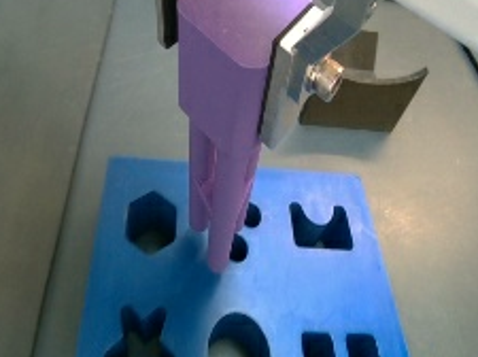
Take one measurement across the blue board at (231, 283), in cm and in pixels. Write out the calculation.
True size ≈ 22.4 cm
Edges: (90, 283), (387, 283)
Size in the image = 387 - 90 = 297 px
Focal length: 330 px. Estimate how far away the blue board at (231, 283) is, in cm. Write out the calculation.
Depth = focal length · true size / size in the image = 330 · 22.4 / 297 = 24.9 cm
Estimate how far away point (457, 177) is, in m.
0.38
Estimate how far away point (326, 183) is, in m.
0.30
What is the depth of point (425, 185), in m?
0.37
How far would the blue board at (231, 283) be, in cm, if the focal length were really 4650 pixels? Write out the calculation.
Depth = focal length · true size / size in the image = 4650 · 22.4 / 297 = 350.7 cm
